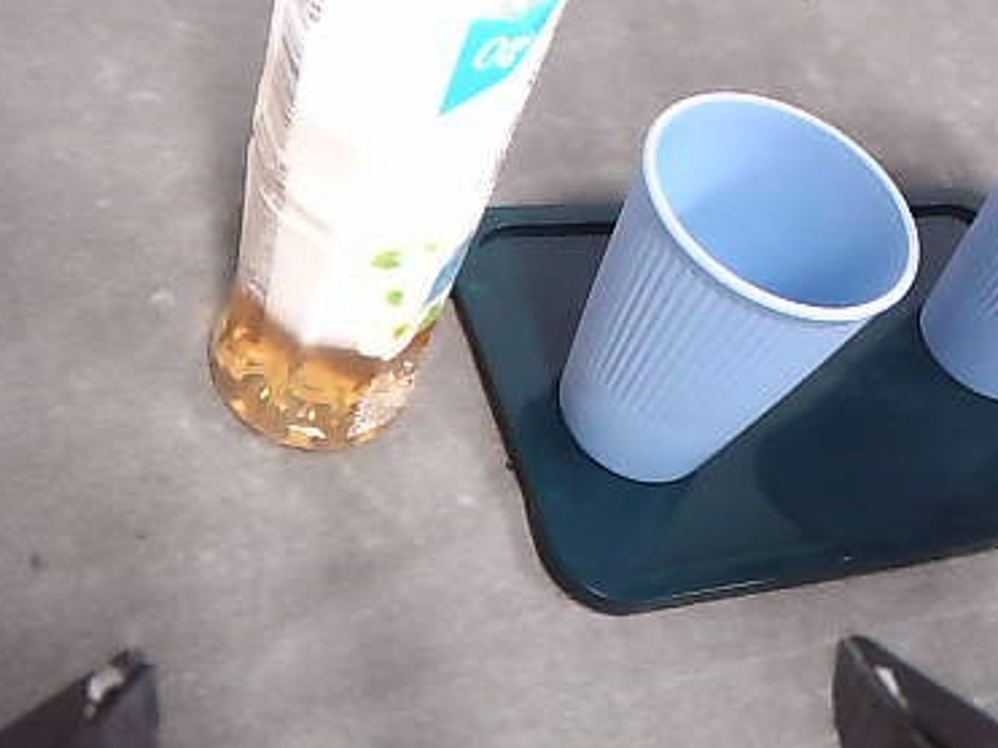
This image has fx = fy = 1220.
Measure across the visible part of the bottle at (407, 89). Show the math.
Actual span ≈ 5.9 cm
Endpoints: (267, 64), (521, 110)
Apparent span = sqrt((521 - 267)^2 + (110 - 64)^2) = 258 px
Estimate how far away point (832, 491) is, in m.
0.423
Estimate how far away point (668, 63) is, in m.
0.543
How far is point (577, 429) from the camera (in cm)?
40.0
